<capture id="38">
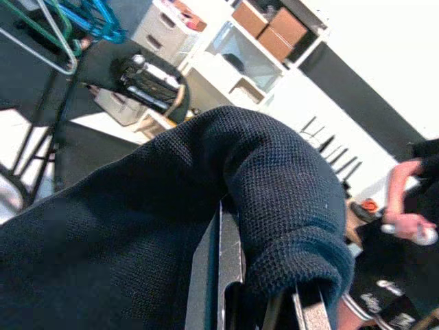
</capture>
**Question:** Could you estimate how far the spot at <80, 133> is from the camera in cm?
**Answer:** Roughly 92.1 cm.

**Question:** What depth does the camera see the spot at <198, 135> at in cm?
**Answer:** Roughly 10.2 cm.

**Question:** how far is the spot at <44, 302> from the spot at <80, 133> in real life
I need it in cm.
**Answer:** Roughly 91.4 cm.

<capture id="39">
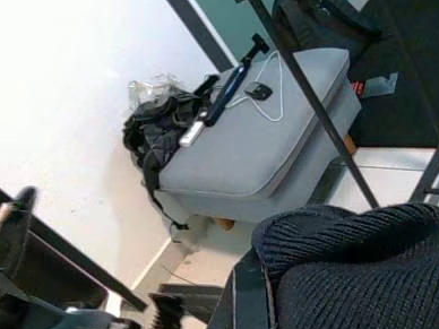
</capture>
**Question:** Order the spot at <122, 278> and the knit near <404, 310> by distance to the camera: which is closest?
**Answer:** The knit near <404, 310>.

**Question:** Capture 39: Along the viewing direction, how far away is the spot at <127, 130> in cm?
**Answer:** Roughly 133.7 cm.

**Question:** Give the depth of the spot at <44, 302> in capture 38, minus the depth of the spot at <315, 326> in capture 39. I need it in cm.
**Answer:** 4.9 cm.

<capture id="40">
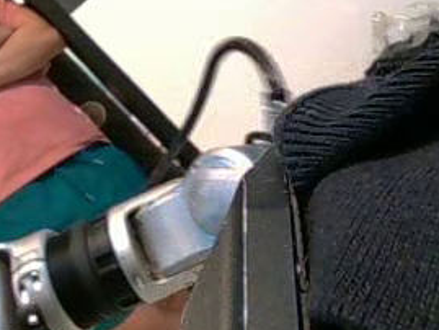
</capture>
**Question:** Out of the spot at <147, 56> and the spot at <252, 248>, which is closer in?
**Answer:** The spot at <252, 248>.

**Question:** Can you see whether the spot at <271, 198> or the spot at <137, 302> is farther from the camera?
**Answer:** The spot at <137, 302>.

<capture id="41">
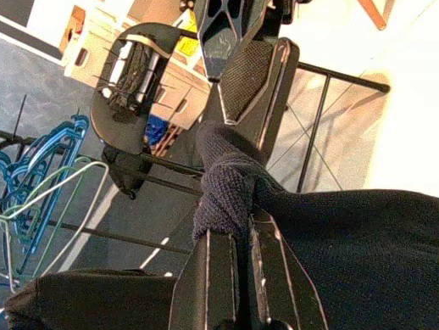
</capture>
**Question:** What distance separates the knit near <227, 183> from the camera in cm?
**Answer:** Roughly 9.6 cm.

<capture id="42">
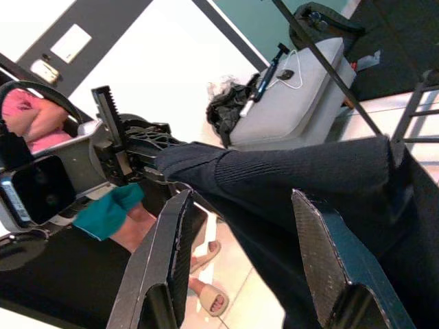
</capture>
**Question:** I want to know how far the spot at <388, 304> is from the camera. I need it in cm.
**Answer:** Roughly 6.1 cm.

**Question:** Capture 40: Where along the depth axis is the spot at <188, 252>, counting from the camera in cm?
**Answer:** Roughly 35.0 cm.

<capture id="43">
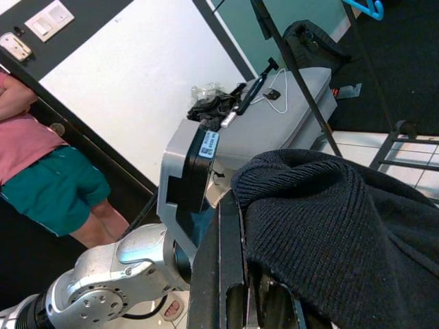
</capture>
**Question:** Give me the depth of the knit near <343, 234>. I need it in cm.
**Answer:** Roughly 6.3 cm.

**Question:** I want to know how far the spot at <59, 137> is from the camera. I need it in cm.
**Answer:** Roughly 113.7 cm.

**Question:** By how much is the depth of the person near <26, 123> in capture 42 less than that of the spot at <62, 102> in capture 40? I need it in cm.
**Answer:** 28.4 cm.

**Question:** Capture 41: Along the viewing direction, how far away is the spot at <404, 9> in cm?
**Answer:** Roughly 108.6 cm.

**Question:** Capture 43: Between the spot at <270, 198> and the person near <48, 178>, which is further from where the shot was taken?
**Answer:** The person near <48, 178>.

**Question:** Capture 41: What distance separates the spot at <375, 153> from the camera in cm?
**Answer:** Roughly 101.8 cm.

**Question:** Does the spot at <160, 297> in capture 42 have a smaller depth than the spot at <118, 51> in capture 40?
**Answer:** Yes.

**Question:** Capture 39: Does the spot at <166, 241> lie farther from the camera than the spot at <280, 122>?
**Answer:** Yes.

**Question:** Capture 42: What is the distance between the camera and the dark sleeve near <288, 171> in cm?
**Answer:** Roughly 11.1 cm.

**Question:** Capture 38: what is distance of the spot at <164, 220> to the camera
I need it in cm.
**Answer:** Roughly 11.2 cm.

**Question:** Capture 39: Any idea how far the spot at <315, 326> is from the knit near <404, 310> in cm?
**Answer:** Roughly 1.3 cm.

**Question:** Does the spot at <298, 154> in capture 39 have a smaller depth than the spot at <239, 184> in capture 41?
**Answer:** No.

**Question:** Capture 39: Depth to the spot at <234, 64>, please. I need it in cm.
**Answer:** Roughly 162.2 cm.

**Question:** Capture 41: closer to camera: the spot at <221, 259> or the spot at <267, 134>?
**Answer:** The spot at <221, 259>.

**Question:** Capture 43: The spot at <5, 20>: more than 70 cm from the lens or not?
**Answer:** Yes.

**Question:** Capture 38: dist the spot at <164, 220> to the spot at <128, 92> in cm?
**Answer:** Roughly 89.1 cm.

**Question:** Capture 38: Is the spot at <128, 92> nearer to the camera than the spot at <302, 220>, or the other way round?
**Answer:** The spot at <302, 220>.

